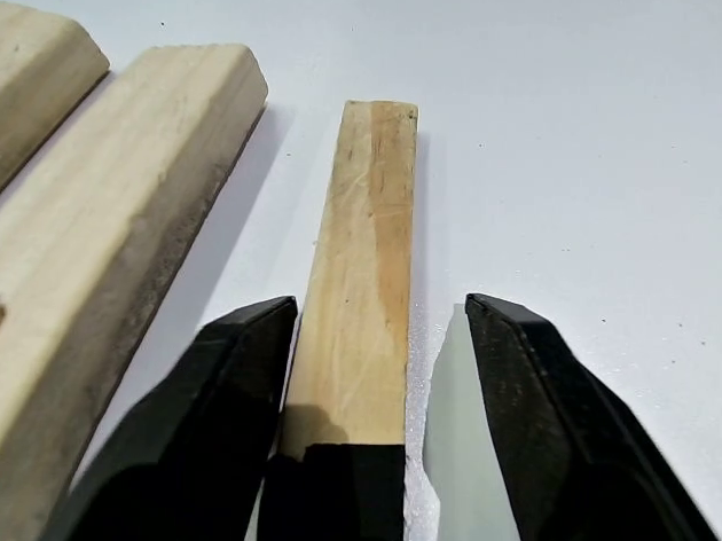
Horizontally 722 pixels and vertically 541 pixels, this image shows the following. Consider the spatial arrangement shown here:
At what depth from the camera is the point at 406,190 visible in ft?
0.345

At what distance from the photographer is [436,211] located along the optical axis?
115mm

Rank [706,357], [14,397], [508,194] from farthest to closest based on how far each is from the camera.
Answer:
[508,194], [706,357], [14,397]

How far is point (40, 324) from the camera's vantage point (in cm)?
7.2

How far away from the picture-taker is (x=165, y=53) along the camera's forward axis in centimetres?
12.2

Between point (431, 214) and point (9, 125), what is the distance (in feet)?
0.443

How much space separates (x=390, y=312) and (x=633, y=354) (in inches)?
2.61

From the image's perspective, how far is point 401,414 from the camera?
0.073 m

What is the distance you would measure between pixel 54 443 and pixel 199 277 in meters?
0.048

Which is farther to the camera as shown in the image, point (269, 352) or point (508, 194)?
point (508, 194)

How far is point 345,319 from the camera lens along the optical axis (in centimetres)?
8.5

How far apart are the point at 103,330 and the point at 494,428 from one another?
93mm

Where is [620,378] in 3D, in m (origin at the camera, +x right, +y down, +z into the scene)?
(0.066, 0.028, 0.086)

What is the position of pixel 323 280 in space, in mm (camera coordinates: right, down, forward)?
(-10, 3, 90)

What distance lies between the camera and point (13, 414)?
0.204 ft

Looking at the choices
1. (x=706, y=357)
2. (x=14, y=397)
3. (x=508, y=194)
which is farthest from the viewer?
(x=508, y=194)

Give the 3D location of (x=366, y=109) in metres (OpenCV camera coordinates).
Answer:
(0.002, -0.055, 0.123)

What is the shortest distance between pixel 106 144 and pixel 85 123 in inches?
0.55

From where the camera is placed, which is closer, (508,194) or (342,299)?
(342,299)

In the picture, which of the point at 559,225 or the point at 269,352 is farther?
the point at 559,225

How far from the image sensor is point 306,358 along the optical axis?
0.082 m

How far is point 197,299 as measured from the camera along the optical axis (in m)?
0.098

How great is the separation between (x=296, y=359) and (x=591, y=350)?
0.077 m
